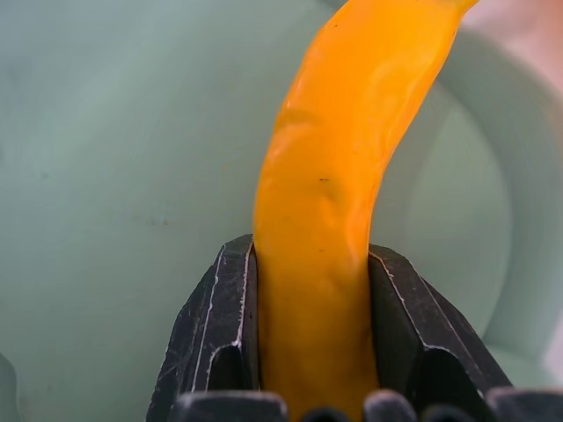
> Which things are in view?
A long orange object, black gripper fingers, a pale green container-like surface
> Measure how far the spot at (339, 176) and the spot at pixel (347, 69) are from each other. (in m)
0.026 meters
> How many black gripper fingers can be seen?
Two
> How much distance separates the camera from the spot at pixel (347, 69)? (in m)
0.080 meters
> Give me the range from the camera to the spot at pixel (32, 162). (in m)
0.129 meters
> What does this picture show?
A black two-fingered gripper is holding a long, smooth, curved orange object over a pale green surface that looks like the inside of a container.
